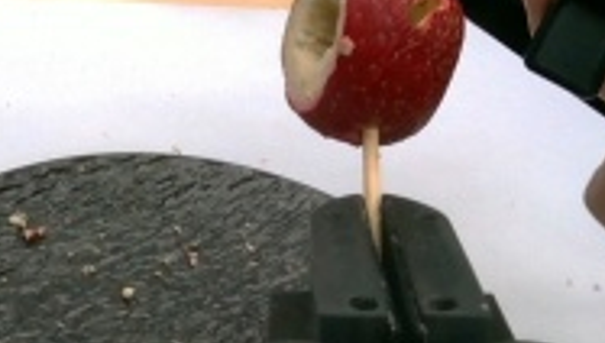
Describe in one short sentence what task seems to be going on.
The gripper is holding up a bitten or cut piece of red fruit on a stick, perhaps to feed someone.
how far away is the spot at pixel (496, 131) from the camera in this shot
44.7cm
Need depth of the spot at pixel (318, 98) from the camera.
10.0cm
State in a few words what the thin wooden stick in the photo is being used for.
Holding up a piece of fruit
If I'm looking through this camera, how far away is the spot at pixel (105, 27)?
41.2cm
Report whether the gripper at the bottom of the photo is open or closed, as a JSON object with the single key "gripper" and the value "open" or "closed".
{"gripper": "closed"}
